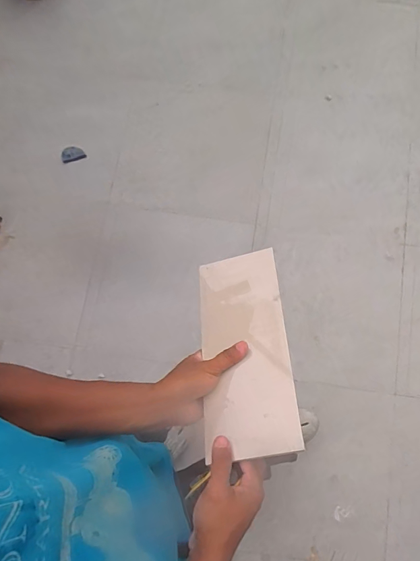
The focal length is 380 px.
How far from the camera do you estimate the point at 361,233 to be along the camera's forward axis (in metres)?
1.480

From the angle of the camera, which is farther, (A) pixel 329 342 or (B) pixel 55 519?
(A) pixel 329 342

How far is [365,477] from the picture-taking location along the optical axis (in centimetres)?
115.1

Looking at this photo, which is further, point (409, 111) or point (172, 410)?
point (409, 111)

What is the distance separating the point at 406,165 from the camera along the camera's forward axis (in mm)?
1557

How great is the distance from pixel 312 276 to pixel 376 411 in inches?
22.01

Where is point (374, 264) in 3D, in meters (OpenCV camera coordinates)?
(0.643, -0.054, 1.434)

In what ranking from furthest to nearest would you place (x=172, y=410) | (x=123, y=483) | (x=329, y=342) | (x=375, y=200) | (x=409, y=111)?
1. (x=409, y=111)
2. (x=375, y=200)
3. (x=329, y=342)
4. (x=172, y=410)
5. (x=123, y=483)

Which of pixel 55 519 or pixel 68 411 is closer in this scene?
pixel 55 519

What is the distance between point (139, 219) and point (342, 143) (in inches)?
34.85

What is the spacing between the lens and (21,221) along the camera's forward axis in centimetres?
160.7

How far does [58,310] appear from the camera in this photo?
142.1cm

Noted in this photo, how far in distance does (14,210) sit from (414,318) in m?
1.579

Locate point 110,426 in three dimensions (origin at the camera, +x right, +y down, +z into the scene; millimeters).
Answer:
(-111, 166, 421)

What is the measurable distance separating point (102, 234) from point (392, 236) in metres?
1.153

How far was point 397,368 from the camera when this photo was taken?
1264mm

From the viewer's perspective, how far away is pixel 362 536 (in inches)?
42.86

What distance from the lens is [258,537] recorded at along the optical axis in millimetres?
1133

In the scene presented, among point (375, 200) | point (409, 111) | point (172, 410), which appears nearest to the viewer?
point (172, 410)

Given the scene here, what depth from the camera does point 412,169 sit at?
5.085ft

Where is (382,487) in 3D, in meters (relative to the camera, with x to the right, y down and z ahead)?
(0.584, 0.697, 1.130)

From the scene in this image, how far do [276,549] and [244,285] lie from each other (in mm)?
1050

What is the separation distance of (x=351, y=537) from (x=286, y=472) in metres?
0.292
